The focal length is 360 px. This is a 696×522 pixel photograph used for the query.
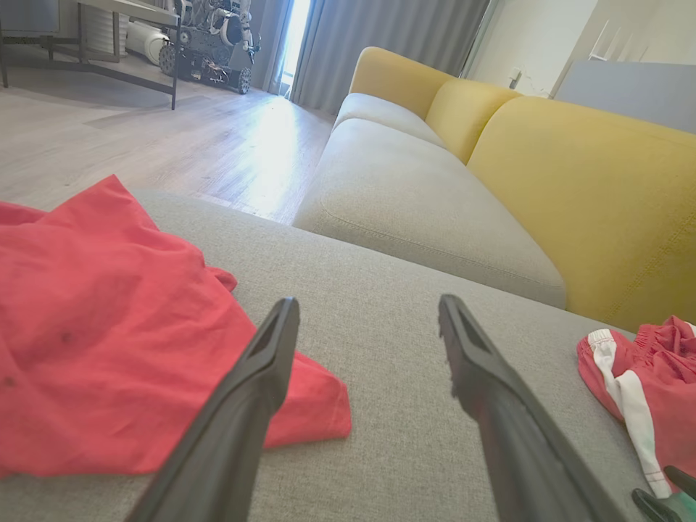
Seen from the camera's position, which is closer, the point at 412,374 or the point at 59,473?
the point at 59,473

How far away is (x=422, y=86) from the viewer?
8.660 ft

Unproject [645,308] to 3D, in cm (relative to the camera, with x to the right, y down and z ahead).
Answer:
(56.3, 8.9, 62.6)

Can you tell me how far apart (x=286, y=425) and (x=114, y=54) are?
333.9 cm

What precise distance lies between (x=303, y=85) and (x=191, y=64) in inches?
40.46

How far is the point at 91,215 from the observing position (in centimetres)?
26.0

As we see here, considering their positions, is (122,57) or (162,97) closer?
(162,97)

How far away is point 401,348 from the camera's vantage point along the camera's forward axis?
11.71 inches

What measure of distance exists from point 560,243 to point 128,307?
87.9cm

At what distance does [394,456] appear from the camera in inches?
8.40

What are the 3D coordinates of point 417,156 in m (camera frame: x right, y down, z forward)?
(0.227, -0.336, 1.149)

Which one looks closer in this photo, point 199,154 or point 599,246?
point 599,246

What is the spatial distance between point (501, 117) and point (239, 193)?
42.28 inches

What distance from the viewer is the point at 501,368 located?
0.074 m

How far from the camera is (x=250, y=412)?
7.3 cm

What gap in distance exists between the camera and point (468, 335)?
0.088 meters

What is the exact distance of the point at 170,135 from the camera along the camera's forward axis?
66.61 inches
